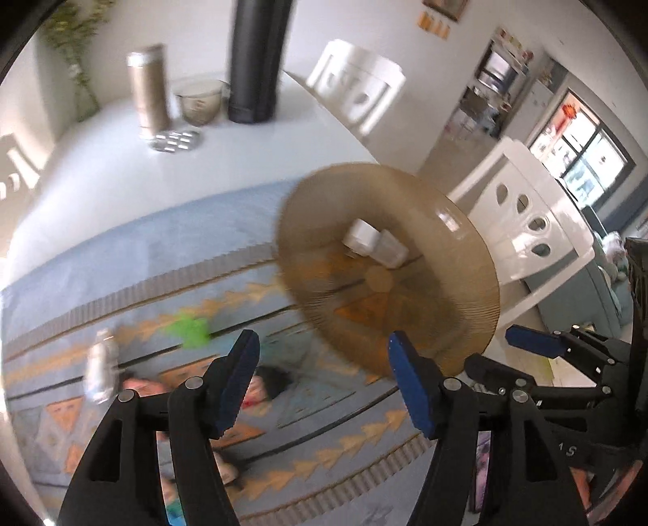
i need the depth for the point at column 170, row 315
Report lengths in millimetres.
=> 223
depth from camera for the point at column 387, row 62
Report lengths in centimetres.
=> 43.5
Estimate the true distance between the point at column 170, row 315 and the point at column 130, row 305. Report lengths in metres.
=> 0.055
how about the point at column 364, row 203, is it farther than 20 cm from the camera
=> yes
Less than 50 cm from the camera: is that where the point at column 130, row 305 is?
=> yes
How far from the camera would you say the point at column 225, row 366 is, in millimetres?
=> 84
